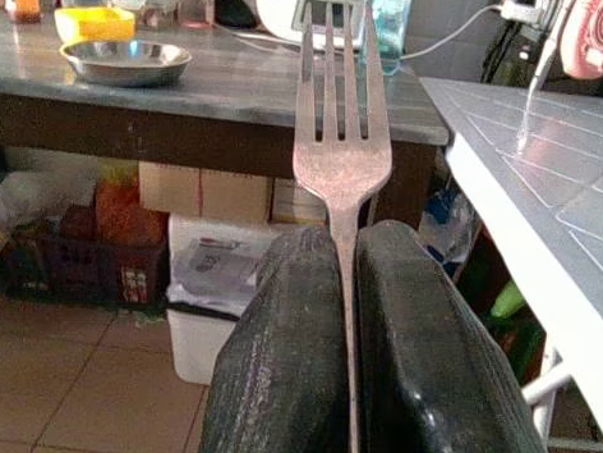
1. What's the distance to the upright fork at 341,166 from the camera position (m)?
0.120 meters
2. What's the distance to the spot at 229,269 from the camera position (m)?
1.115 meters
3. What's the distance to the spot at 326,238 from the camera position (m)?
0.088 meters
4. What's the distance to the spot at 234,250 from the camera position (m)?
1.177 meters
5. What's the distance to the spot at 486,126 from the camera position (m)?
0.639 meters
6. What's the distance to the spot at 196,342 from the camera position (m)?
1.102 meters
